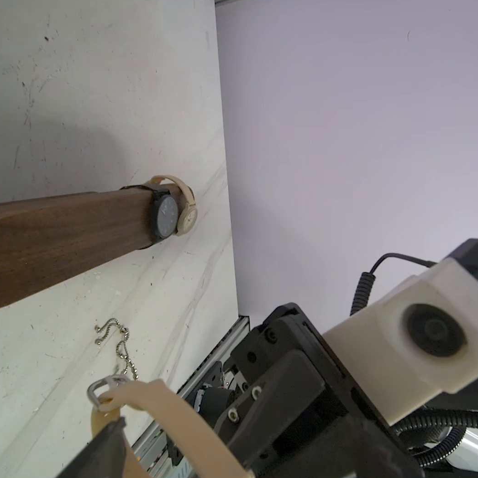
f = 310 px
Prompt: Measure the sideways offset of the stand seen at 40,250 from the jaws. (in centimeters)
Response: Left by 12 cm.

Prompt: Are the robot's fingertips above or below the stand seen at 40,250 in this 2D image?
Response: Below.

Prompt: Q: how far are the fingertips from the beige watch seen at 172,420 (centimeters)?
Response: 3 cm.

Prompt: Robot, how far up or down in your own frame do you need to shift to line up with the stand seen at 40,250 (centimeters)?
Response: Up by 1 cm.

